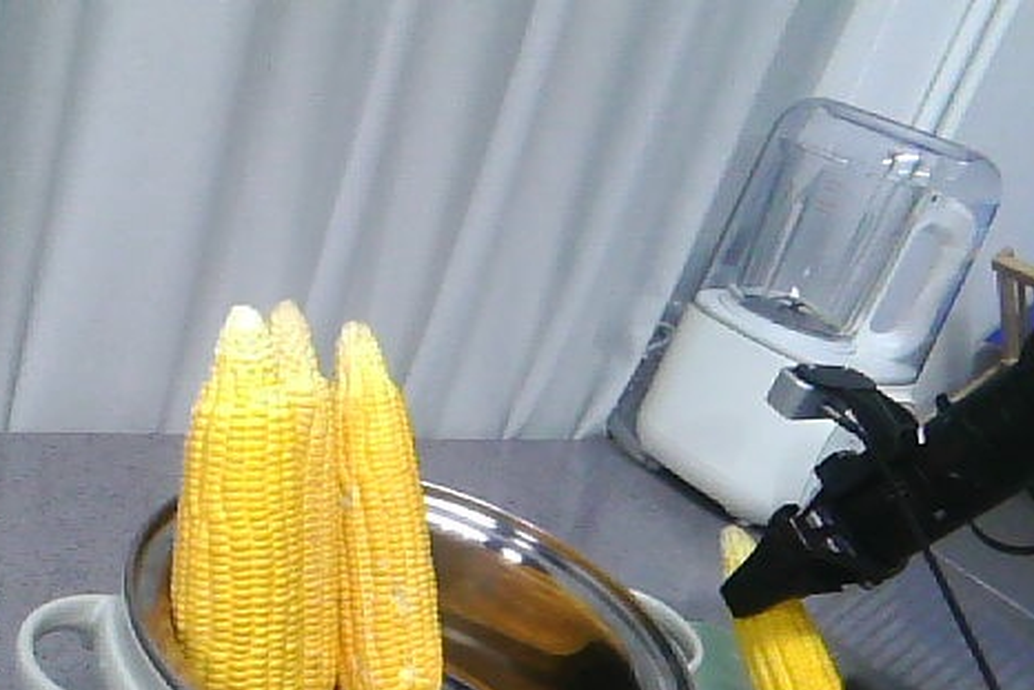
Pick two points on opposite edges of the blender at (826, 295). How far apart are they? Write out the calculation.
Real span ≈ 35.8 cm
Edges: (724, 507), (909, 126)
Apparent span = sqrt((909 - 724)^2 + (507 - 126)^2) = 424 px
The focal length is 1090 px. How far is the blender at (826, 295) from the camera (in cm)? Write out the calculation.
Distance = focal length * real span / apparent span = 1090 * 35.8 / 424 = 92.0 cm
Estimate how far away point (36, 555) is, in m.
0.617
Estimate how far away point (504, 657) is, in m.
0.542
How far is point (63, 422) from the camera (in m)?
0.748
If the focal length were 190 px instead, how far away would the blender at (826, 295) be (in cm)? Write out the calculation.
Distance = focal length * real span / apparent span = 190 * 35.8 / 424 = 16.0 cm
